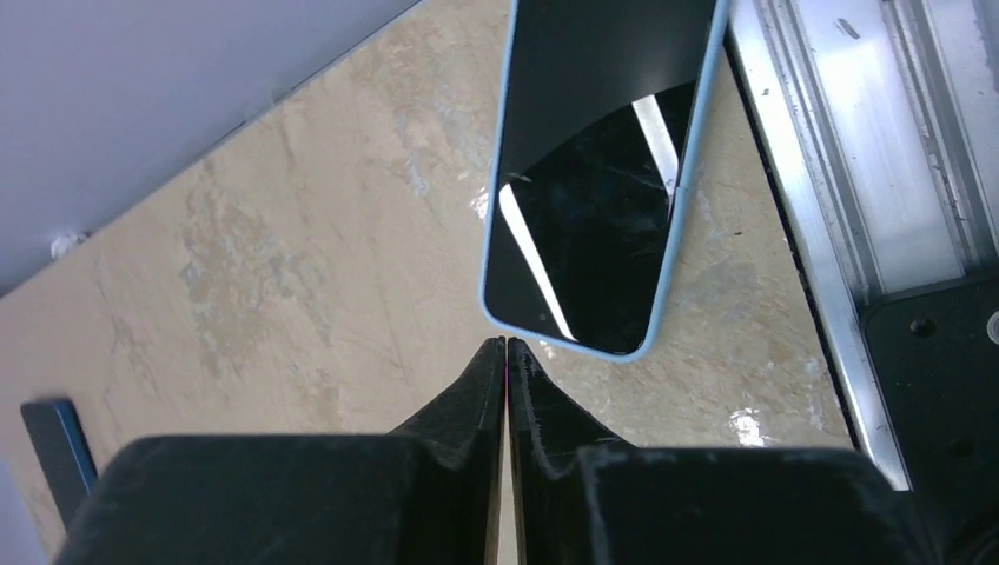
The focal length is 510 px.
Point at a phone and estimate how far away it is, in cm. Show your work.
Position in the image: (612, 61)
Edge pixels: (495, 153), (693, 184)
Size in pixels = √((693 − 495)² + (184 − 153)²) = 200 px
True size ≈ 7.5 cm
Distance from the camera = focal length × true size ÷ size in pixels = 510 × 7.5 ÷ 200 = 19.1 cm
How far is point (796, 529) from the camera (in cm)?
3.0
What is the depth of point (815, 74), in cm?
16.1
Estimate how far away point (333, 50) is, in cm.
27.7
